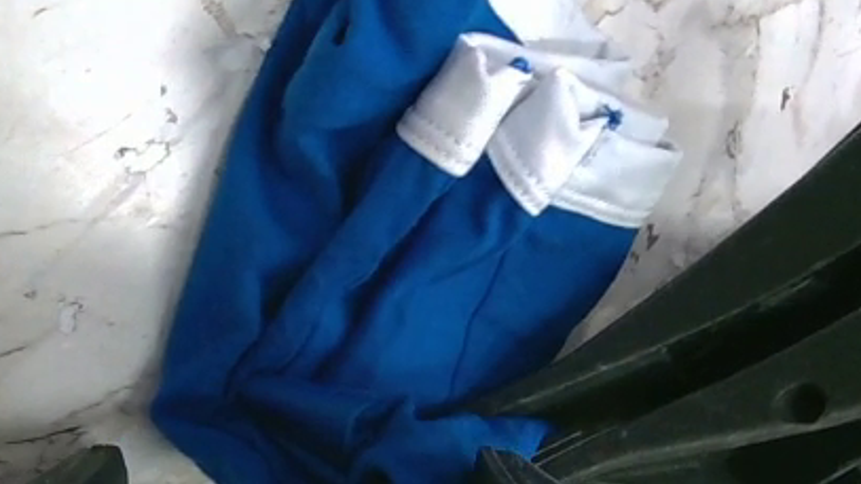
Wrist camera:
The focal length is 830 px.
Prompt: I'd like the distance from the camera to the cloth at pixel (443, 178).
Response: ~156 mm.

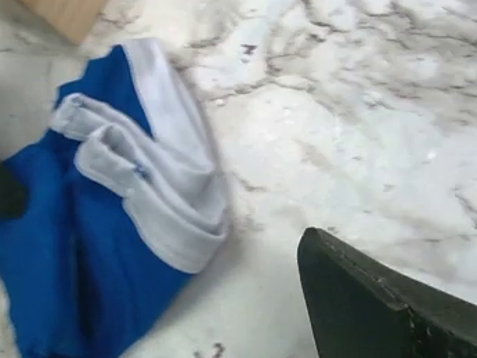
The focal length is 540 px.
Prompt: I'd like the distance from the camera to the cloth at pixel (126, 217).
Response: ~231 mm.

